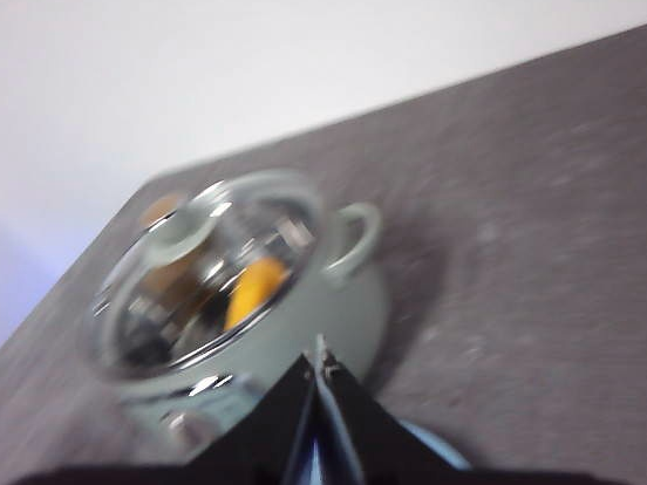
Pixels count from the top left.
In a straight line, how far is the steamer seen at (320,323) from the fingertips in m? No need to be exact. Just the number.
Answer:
0.25
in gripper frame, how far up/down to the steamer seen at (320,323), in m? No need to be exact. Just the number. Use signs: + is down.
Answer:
0.11
